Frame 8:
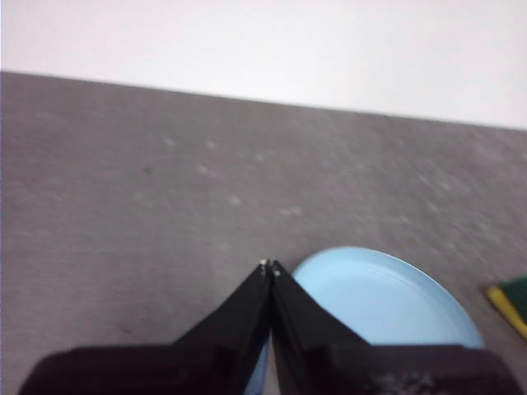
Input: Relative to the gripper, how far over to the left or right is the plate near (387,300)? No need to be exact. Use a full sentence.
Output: The arm's lateral step to align the jaws with the plate near (387,300) is 0.13 m to the right.
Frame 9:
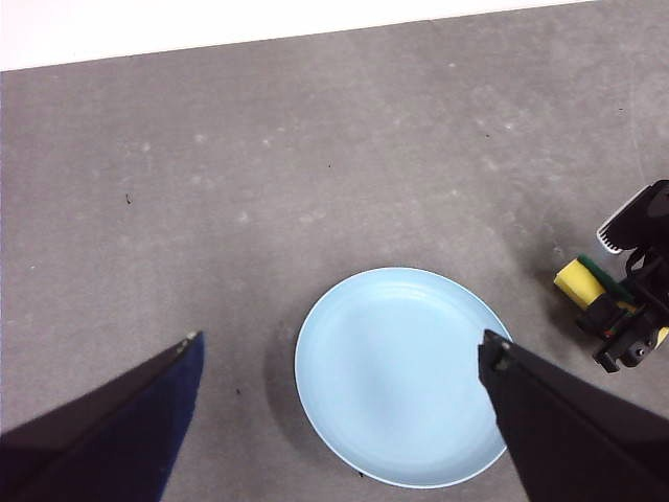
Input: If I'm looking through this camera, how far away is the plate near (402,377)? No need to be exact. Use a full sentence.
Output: From the viewpoint of this photo, the plate near (402,377) is 0.43 m away.
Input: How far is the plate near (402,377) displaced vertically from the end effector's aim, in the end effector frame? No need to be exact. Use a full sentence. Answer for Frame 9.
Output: The TCP, moving up or down in the tool frame to center on the plate near (402,377), needs to go 0.19 m down.
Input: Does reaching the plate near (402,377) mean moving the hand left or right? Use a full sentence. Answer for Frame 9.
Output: The side of the gripper that the plate near (402,377) is on is the right.
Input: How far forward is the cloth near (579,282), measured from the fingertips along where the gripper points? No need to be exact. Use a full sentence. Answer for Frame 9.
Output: Counting only the direction the gripper points, the cloth near (579,282) is ahead of the jaw tips by 0.31 m.
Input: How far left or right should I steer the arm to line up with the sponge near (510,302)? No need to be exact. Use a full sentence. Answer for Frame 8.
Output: Seen from the wrist camera, the sponge near (510,302) is offset from the fingertips by 0.29 m to the right.
